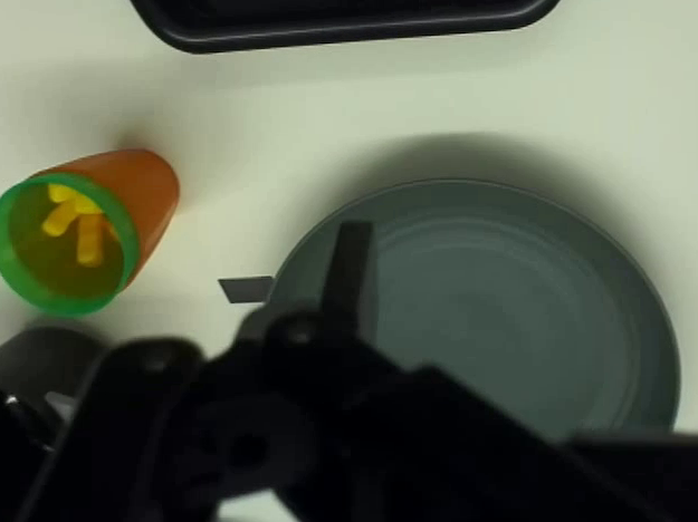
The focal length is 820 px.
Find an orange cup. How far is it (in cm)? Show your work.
Pixel: (115, 202)
Opposite edges: (67, 164), (112, 299)
Apparent size = √((112 - 67)² + (299 - 164)²) = 142 px
True size ≈ 7.7 cm
Distance from the camera = focal length × true size / apparent size = 820 × 7.7 / 142 = 44.5 cm
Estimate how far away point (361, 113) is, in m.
0.480
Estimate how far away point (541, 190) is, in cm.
47.9
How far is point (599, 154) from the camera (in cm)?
46.8
